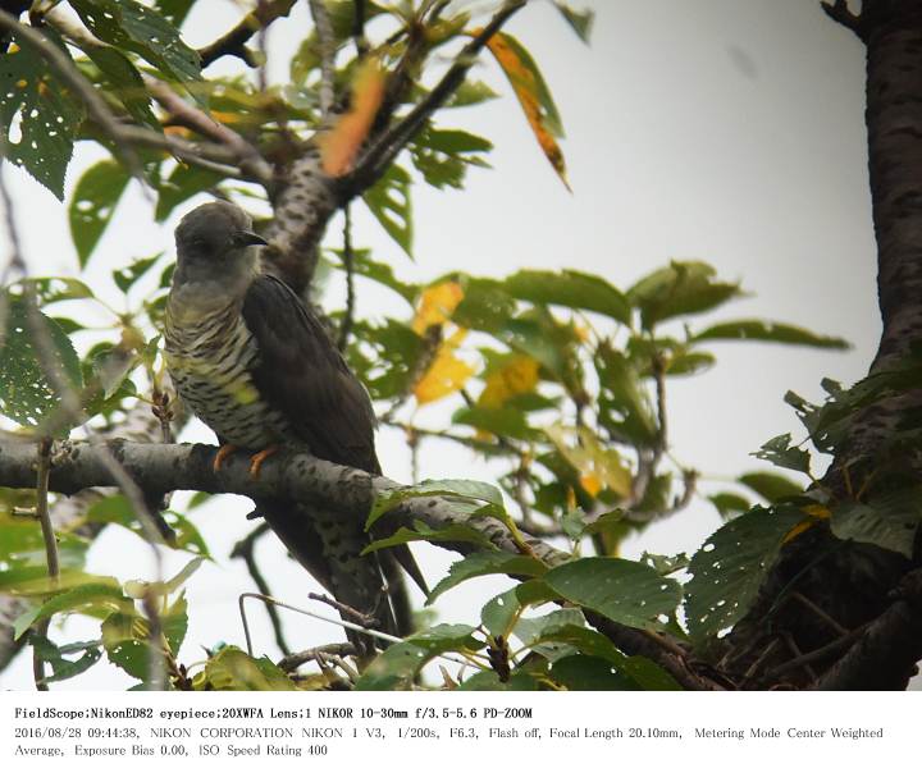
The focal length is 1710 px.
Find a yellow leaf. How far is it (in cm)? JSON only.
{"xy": [528, 96], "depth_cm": 104.7}
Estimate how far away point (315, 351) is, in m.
1.104
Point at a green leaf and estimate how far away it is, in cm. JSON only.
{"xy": [770, 334], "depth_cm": 100.9}
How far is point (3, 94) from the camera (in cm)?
77.3
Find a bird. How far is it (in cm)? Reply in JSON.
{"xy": [275, 401], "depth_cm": 110.2}
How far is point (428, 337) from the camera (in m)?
1.098
